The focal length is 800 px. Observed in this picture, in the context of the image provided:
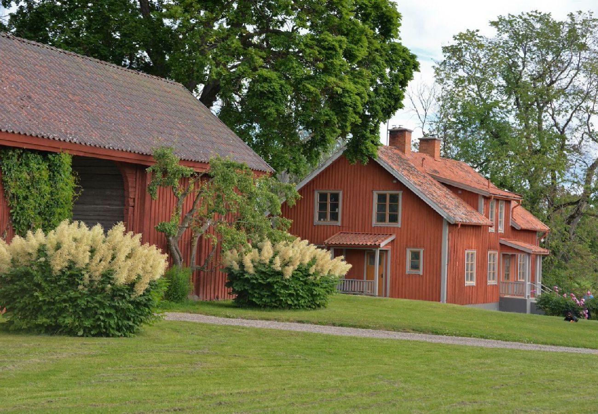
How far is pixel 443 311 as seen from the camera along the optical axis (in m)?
23.2

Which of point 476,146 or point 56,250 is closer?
point 56,250

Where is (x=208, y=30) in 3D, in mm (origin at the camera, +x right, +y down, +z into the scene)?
(-3102, -6070, 27328)

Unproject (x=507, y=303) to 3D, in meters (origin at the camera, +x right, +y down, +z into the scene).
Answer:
(9.62, 4.45, 36.81)

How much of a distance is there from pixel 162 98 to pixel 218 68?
4.31m

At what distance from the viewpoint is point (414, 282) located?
32000 mm

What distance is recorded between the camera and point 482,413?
8.71m

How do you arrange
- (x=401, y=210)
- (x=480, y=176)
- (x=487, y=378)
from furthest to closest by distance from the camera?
(x=480, y=176)
(x=401, y=210)
(x=487, y=378)

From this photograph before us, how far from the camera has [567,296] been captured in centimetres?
3014

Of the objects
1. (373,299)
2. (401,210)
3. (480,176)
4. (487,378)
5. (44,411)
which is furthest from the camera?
(480,176)

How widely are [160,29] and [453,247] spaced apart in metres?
14.2

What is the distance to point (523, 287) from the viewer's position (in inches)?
1485

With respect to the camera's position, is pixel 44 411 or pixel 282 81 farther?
pixel 282 81

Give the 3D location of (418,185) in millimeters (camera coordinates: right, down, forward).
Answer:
(4829, -862, 32094)

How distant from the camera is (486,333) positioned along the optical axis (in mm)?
17688

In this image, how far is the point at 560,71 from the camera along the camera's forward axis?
46.3 metres

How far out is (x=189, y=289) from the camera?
19.9m

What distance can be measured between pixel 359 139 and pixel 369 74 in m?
2.51

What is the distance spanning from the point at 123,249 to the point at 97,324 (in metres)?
1.28

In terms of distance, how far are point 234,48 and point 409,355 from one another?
1658 cm

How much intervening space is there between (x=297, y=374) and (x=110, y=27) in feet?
71.2

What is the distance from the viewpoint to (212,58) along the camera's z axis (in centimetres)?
2709

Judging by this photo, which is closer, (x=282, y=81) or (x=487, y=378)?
(x=487, y=378)
